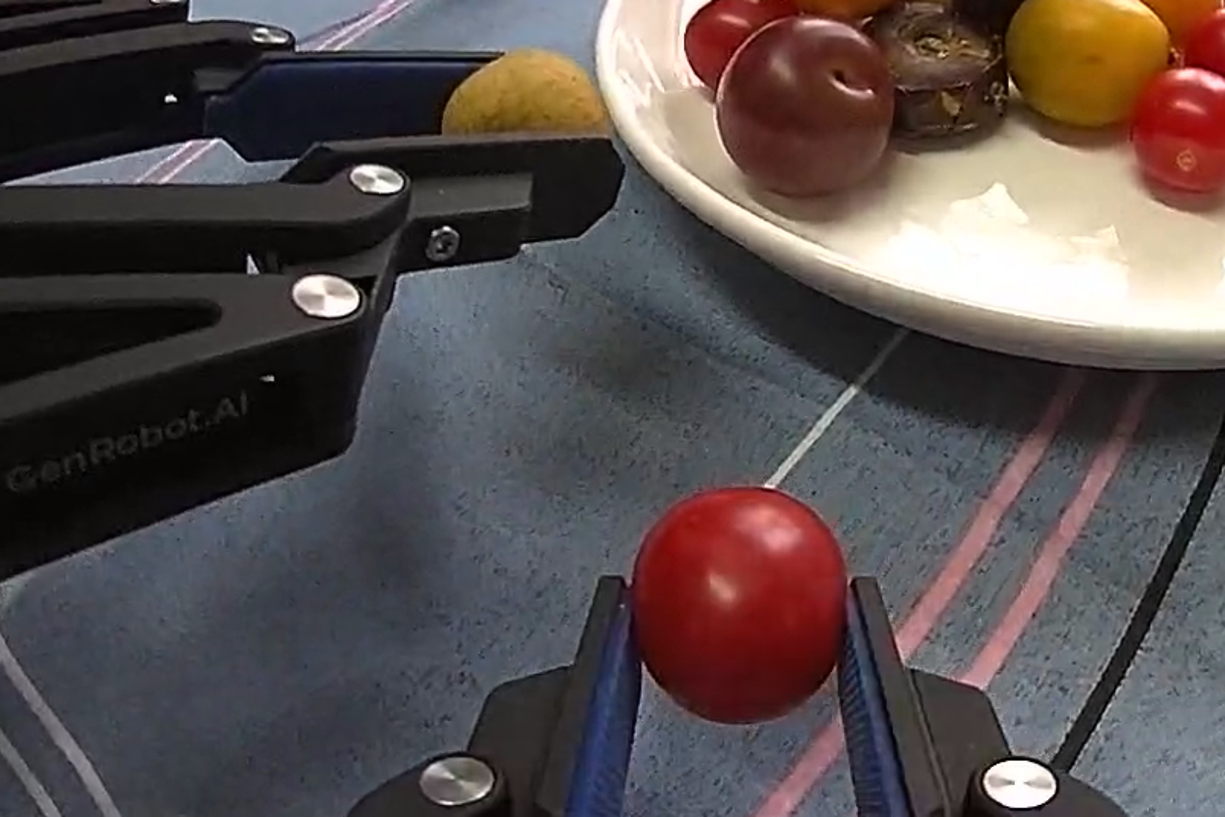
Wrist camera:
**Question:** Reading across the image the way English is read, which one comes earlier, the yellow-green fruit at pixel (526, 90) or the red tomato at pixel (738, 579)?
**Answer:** The yellow-green fruit.

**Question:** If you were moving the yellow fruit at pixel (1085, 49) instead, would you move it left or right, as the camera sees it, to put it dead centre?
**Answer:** Left.

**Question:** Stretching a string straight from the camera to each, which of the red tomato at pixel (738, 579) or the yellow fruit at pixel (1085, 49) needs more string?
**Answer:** The yellow fruit.

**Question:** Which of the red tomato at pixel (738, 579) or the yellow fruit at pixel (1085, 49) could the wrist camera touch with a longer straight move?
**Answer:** The yellow fruit.

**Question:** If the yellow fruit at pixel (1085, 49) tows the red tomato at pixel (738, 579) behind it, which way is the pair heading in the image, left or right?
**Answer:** Right.

